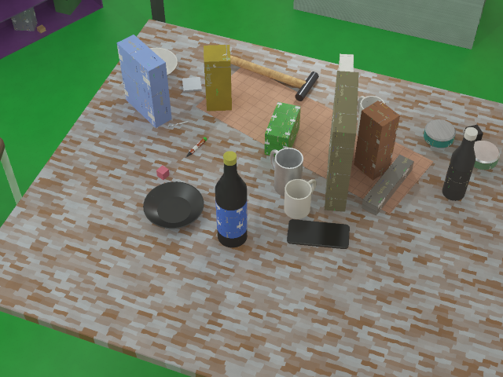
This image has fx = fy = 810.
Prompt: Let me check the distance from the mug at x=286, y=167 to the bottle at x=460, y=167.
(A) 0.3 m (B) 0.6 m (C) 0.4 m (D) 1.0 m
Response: C

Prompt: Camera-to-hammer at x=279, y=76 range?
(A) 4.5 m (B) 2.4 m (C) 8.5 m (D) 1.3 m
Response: B

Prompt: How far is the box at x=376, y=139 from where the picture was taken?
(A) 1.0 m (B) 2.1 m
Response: B

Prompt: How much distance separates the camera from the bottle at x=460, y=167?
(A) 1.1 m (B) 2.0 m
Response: B

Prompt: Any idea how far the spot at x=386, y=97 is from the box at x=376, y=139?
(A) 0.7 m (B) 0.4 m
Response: B

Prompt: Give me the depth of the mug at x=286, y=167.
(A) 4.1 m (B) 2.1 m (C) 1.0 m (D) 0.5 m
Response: B

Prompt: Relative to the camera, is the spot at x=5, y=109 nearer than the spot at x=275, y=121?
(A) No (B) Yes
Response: A

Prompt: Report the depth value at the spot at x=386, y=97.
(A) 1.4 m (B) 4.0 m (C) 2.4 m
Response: C

